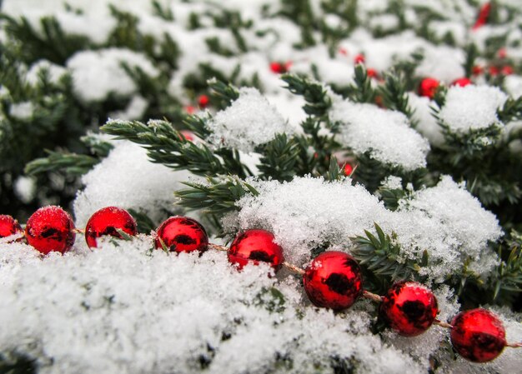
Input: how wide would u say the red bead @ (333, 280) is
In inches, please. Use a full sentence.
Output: The estimated width of the red bead @ (333, 280) is 0.4 inches.
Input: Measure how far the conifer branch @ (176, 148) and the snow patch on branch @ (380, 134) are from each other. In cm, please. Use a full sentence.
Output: The Euclidean distance from the conifer branch @ (176, 148) to the snow patch on branch @ (380, 134) measures 4.6 centimetres.
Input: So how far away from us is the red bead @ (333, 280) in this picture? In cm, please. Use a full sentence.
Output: The camera is separated from the red bead @ (333, 280) by 8.8 centimetres.
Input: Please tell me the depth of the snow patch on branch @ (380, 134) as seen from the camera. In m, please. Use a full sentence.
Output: The snow patch on branch @ (380, 134) lies at roughly 0.116 metres from the camera.
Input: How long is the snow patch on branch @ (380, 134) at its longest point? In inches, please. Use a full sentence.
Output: End to end, the snow patch on branch @ (380, 134) spans about 1.0 inches.
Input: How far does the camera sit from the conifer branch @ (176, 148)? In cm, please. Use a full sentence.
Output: The range from the camera to the conifer branch @ (176, 148) is 10.7 centimetres.
